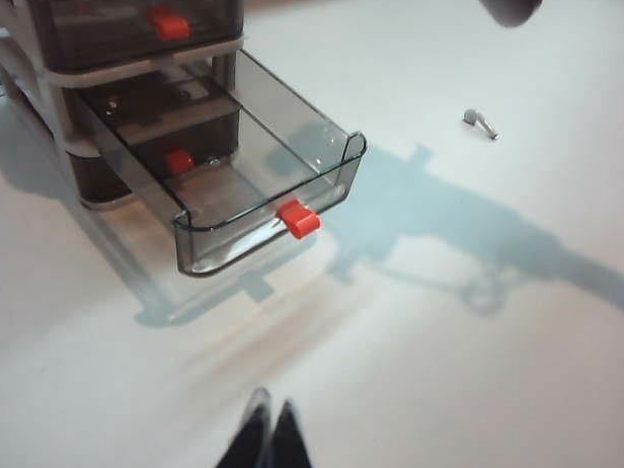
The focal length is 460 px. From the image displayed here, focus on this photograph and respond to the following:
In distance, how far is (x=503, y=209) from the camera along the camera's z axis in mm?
410

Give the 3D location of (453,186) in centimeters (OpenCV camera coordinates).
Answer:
(12.9, -4.3, 41.9)

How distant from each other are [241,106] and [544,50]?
0.519 metres

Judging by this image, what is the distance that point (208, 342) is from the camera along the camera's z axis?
27.9 centimetres

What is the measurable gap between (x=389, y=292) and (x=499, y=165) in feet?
0.694

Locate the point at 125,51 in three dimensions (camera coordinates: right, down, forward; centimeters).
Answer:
(-10.7, -10.5, 26.8)

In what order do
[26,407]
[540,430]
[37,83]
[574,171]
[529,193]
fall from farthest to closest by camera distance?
[574,171] → [529,193] → [37,83] → [540,430] → [26,407]

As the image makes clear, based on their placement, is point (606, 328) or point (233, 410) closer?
point (233, 410)

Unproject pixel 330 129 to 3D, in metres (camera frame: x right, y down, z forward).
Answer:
(0.012, -0.066, 0.291)

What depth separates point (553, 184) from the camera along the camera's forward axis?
44.7cm

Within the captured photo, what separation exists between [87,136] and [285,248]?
148 mm

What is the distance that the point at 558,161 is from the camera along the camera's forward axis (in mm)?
475

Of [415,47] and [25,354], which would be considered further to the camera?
[415,47]

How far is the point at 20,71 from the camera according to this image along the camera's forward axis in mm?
318

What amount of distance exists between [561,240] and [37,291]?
1.309 ft

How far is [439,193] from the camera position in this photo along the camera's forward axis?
1.342 feet

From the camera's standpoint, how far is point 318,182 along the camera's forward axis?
0.260 metres

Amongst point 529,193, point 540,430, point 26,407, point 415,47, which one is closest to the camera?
point 26,407

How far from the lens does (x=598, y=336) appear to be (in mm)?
332

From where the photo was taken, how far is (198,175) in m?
0.372

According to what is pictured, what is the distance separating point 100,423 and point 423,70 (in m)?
0.499

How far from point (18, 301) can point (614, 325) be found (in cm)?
40.6
